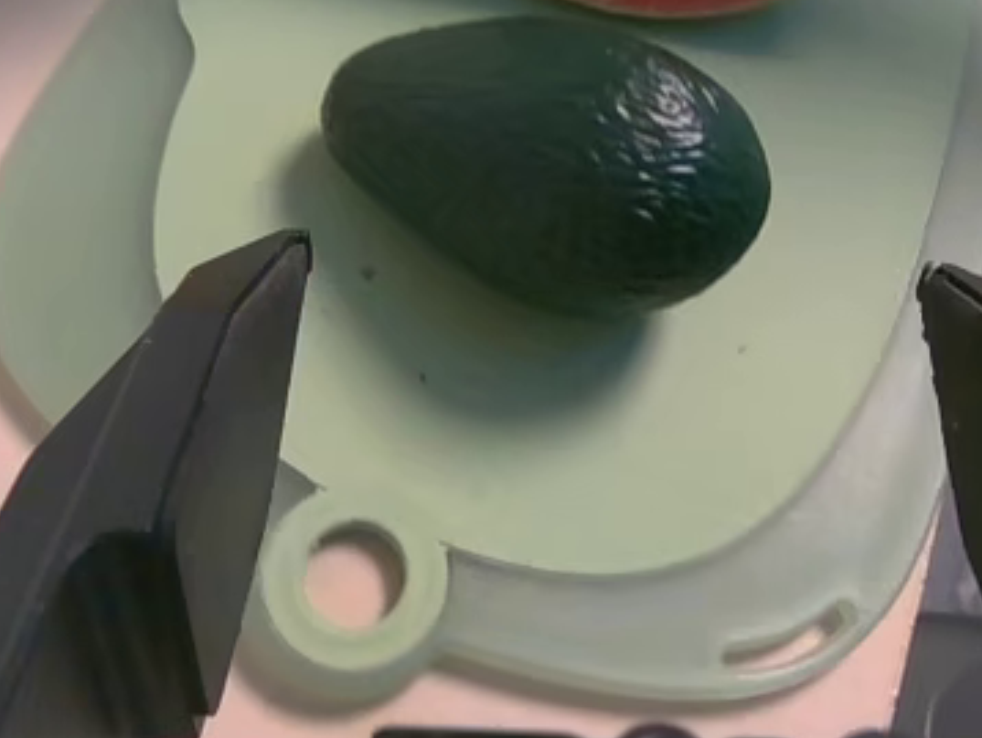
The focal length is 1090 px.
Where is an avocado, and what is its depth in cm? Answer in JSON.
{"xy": [560, 155], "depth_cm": 19.8}
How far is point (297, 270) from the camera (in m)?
0.119
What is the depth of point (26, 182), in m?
0.244
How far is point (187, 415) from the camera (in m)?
0.088
